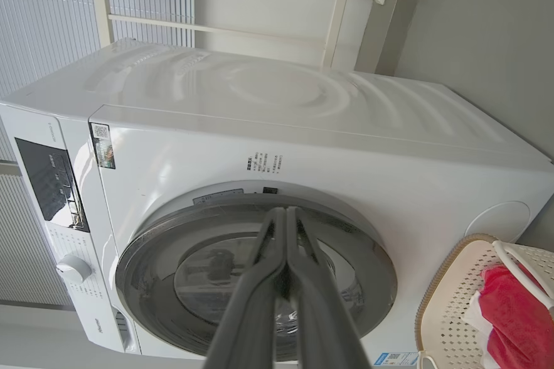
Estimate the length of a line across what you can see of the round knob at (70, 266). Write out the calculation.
True size ≈ 5.6 cm
Endpoints: (62, 258), (84, 280)
Apparent size = √((84 - 62)² + (280 - 258)²) = 31 px
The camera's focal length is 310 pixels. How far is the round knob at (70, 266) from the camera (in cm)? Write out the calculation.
Depth = focal length · true size / apparent size = 310 · 5.6 / 31 = 56.0 cm
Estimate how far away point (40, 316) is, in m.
2.056
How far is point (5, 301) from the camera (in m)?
2.032
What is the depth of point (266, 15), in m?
1.147
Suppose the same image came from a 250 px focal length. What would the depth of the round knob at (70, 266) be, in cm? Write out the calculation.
Depth = focal length · true size / apparent size = 250 · 5.6 / 31 = 45.2 cm
